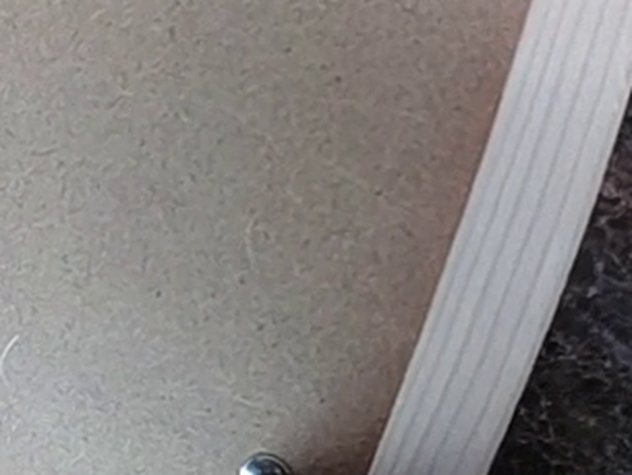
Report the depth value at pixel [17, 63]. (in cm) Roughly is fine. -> 10 cm
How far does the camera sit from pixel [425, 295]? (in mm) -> 95 mm
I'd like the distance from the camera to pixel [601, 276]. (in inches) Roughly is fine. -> 4 in
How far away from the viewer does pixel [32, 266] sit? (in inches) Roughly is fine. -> 4 in
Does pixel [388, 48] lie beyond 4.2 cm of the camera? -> Yes
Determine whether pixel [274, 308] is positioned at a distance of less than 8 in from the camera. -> Yes
